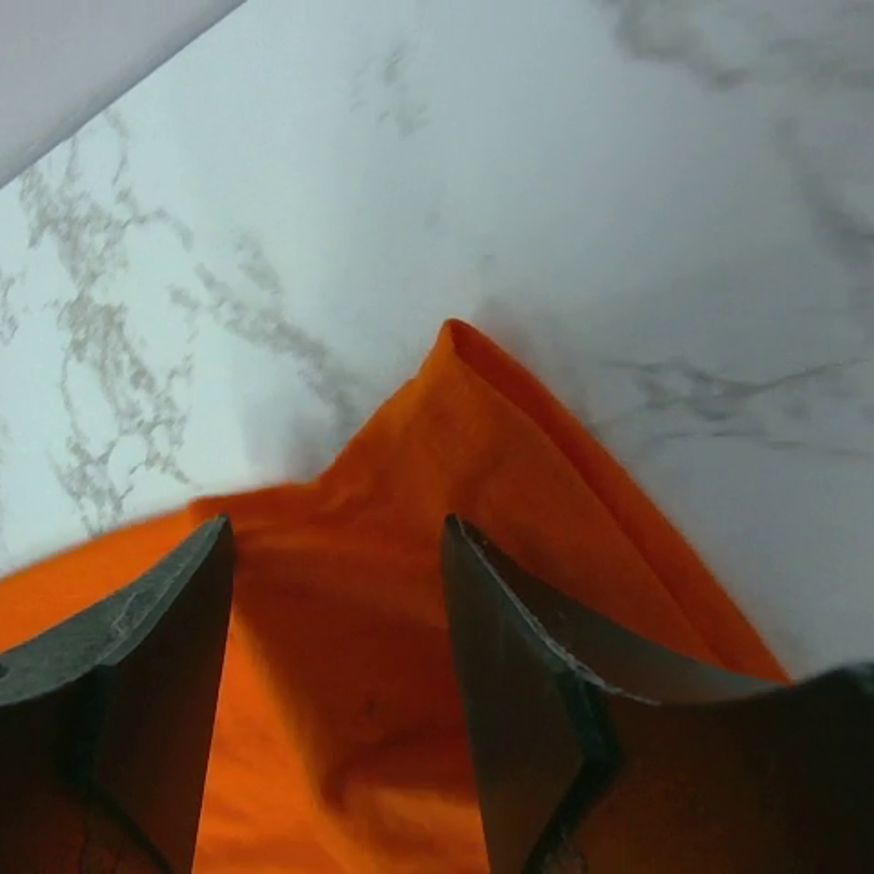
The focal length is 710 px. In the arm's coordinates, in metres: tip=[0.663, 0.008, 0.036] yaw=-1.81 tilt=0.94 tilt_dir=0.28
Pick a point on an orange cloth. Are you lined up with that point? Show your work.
Orange cloth: at (339, 772)
Spot straight below the gripper: (376, 524)
Error right in the picture ≈ -0.002 m
Error up in the picture ≈ -0.053 m
Picture right, in the arm's axes = (cos(yaw), sin(yaw)) = (cos(-1.81), sin(-1.81)) = (-0.237, -0.972)
Picture up, in the arm's axes = (-sin(yaw), cos(yaw)) = (0.972, -0.237)
Move = error right * picture right + error up * picture up = -0.002 * (-0.237, -0.972) + (-0.053) * (0.972, -0.237) = (-0.051, 0.015) m
New position = tip + move = (0.663, 0.008) + (-0.051, 0.015) = (0.612, 0.023) m
Distance to move = sqrt((-0.051)^2 + 0.015^2) = 0.053 m
Lined up (within 0.02 m)? 0.053 >= 0.02, so no
